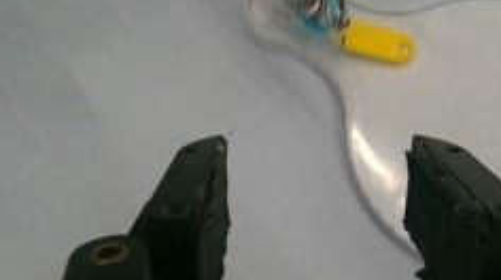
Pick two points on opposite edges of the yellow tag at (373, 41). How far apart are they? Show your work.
Real size ≈ 4.3 cm
Endpoints: (343, 33), (413, 53)
Apparent size = √((413 - 343)² + (53 - 33)²) = 73 px
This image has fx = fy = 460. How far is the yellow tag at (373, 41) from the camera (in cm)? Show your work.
Distance = focal length · real size / apparent size = 460 · 4.3 / 73 = 27.1 cm
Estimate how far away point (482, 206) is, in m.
0.074
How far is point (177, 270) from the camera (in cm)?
7.3
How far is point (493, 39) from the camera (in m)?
0.272
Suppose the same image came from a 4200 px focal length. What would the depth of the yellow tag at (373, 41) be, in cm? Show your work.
Distance = focal length · real size / apparent size = 4200 · 4.3 / 73 = 247.4 cm
